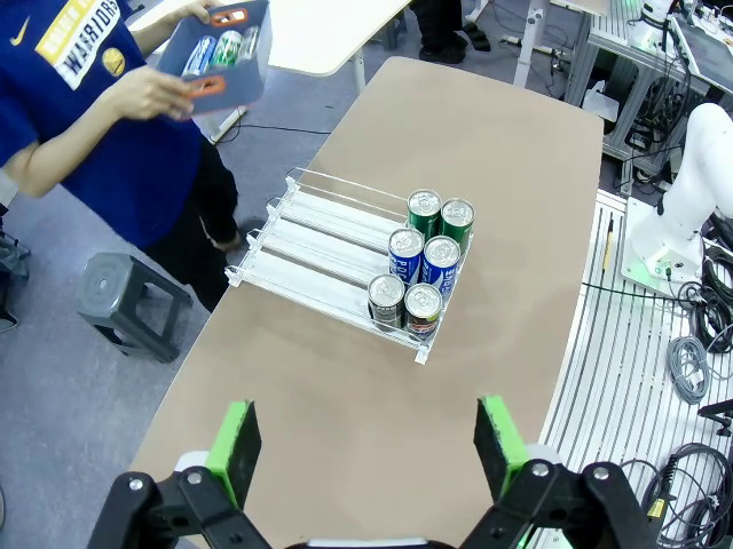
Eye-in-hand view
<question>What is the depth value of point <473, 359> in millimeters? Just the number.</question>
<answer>644</answer>
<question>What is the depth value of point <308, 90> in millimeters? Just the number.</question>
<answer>2318</answer>
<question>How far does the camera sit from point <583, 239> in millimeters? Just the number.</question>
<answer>728</answer>
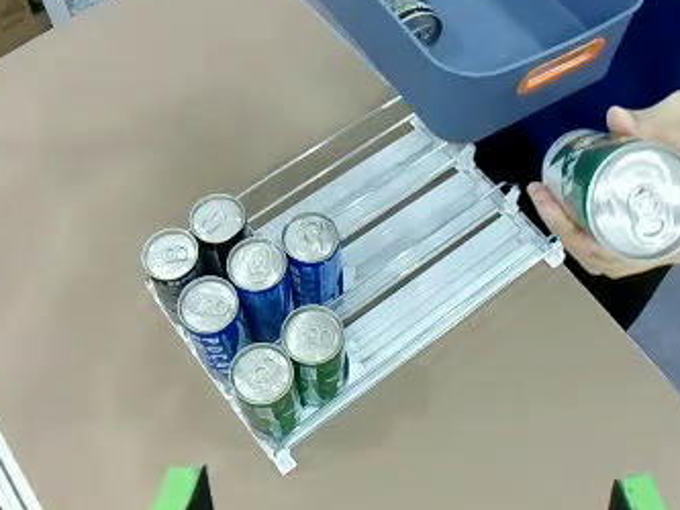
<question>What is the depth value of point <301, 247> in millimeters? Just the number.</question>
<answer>634</answer>
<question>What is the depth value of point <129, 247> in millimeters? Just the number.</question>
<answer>796</answer>
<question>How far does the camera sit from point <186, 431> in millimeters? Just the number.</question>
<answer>702</answer>
